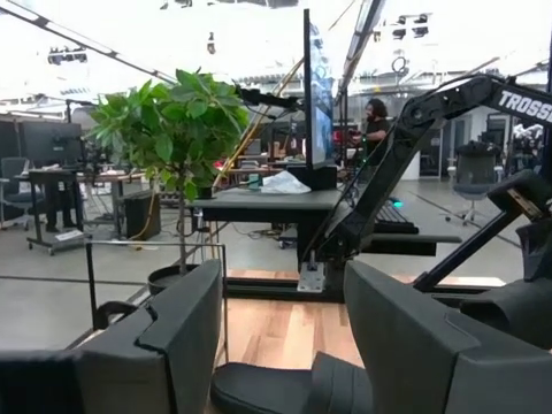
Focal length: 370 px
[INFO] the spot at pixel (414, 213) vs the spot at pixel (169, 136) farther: the spot at pixel (414, 213)
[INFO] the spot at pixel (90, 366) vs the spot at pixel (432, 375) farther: the spot at pixel (432, 375)
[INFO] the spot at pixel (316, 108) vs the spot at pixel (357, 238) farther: the spot at pixel (316, 108)
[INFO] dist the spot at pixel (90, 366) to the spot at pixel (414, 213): 134.6 centimeters
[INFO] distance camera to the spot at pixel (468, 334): 6.5 centimeters
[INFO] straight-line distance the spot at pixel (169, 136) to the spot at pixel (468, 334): 54.6 centimeters
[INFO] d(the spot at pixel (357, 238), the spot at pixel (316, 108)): 67.0 centimeters
